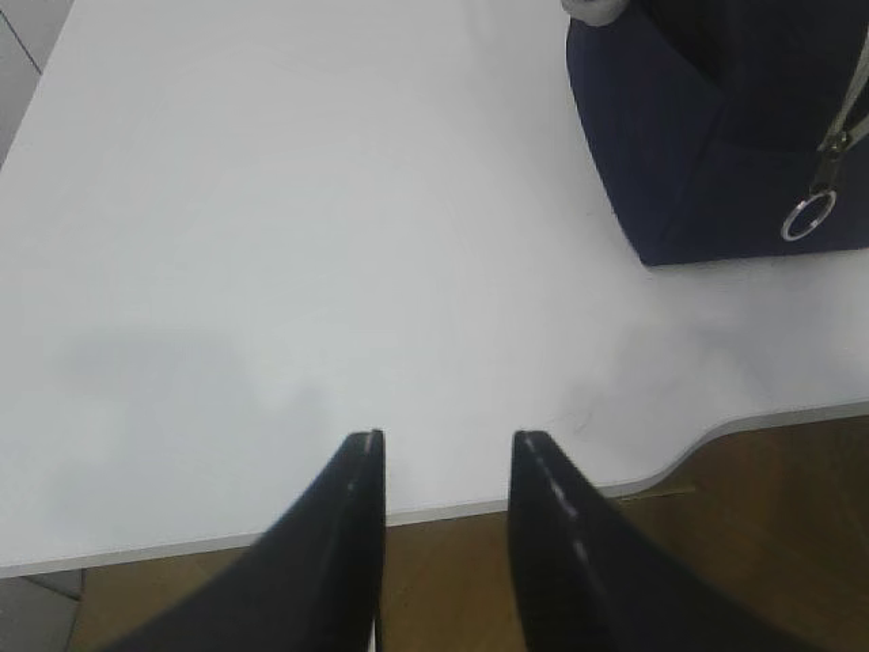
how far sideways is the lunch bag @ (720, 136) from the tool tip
Best guess: 4.8in right.
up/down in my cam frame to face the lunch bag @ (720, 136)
Go up.
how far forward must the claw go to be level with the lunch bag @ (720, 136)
Close to 8.0in.
